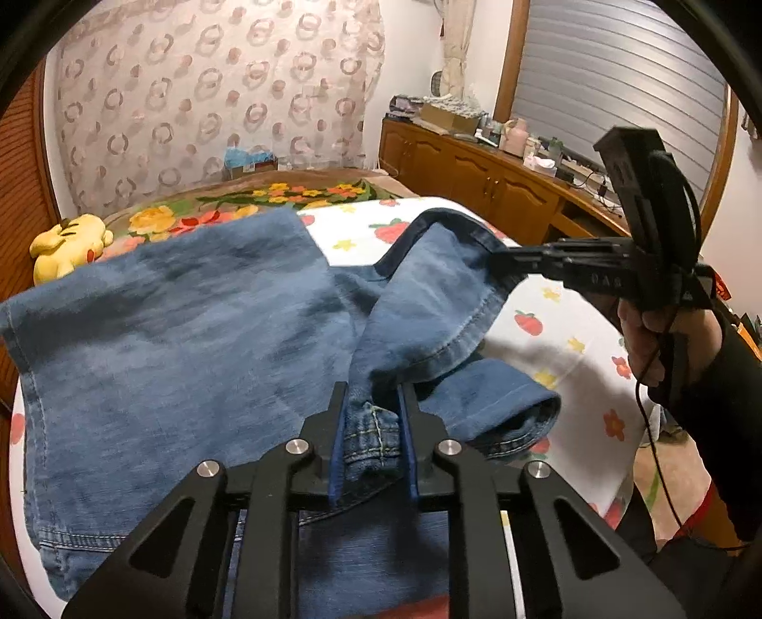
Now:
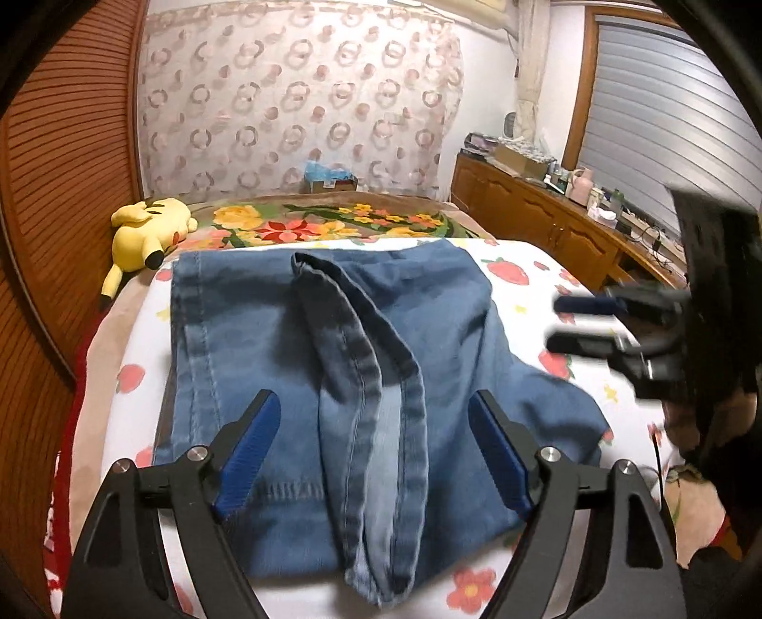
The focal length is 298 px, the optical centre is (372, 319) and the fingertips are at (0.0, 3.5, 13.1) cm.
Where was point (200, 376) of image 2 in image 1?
[37, 422]
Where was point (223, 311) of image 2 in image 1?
[40, 355]
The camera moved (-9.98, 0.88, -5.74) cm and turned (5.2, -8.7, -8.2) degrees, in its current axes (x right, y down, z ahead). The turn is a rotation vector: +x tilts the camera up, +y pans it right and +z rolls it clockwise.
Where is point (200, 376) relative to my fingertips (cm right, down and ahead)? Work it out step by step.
Match in image 1: (37, 422)
Lens distortion: too large to triangulate
Depth by eye ~ 16.3 cm
Right of the camera ~ -10.9 cm
Down from the camera ~ 3.6 cm
Offset = (right, down, depth) - fingertips = (-10.9, 3.6, 16.3) - (0.0, 3.5, 13.1) = (-10.9, 0.1, 3.2) cm
If I closed now, would that point be between the fingertips? no
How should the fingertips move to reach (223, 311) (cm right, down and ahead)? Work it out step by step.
Match in image 1: (40, 355)
Lens distortion: too large to triangulate
Depth by eye ~ 18.6 cm
Right of the camera ~ -10.2 cm
Down from the camera ~ -0.6 cm
Offset = (right, down, depth) - fingertips = (-10.2, -0.6, 18.6) - (0.0, 3.5, 13.1) = (-10.2, -4.1, 5.5) cm
If I closed now, would that point be between the fingertips? no
